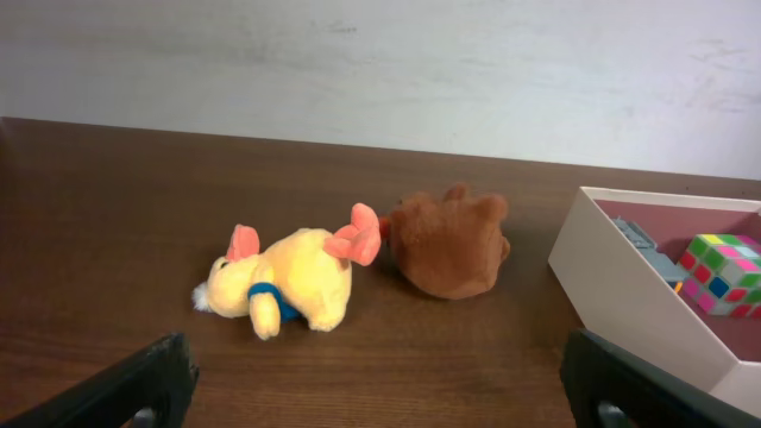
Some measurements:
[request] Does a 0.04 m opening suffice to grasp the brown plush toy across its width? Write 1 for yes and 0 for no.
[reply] 0
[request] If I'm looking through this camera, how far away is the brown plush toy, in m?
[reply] 0.326 m.
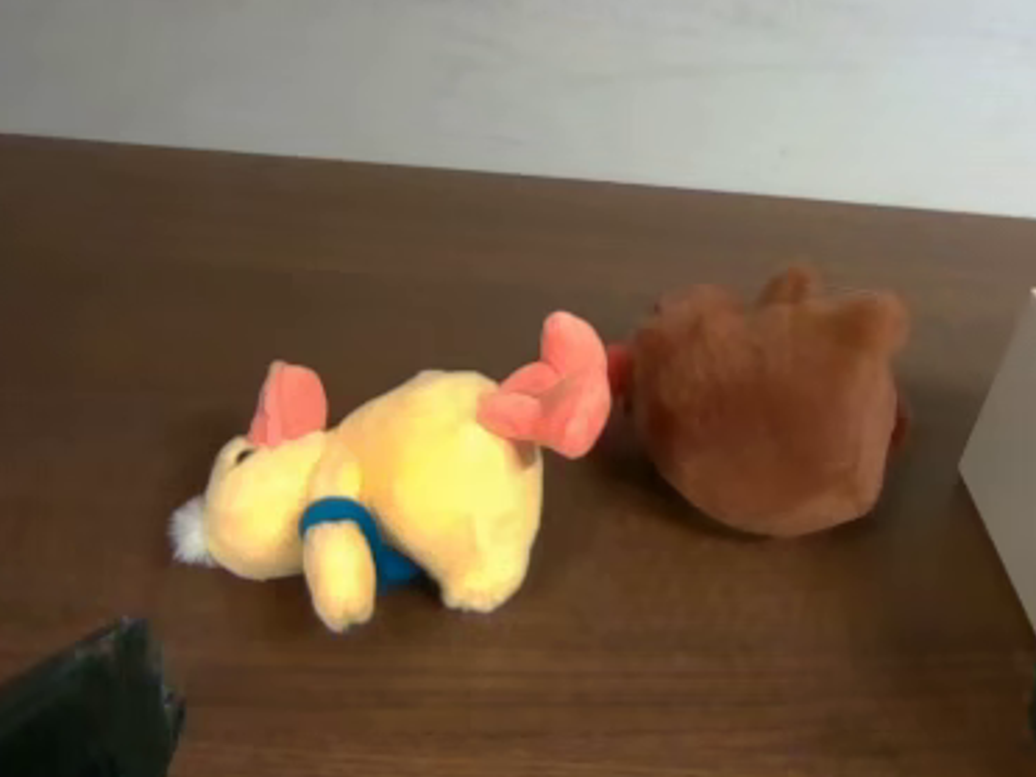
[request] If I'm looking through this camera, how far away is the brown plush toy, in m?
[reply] 0.328 m.
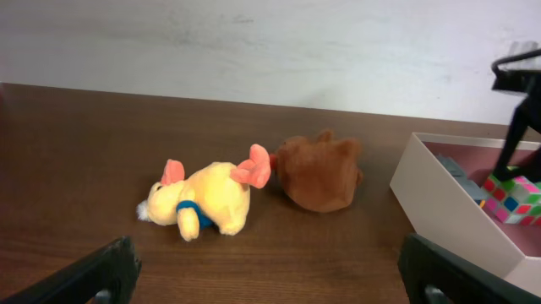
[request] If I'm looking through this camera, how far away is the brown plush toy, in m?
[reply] 0.328 m.
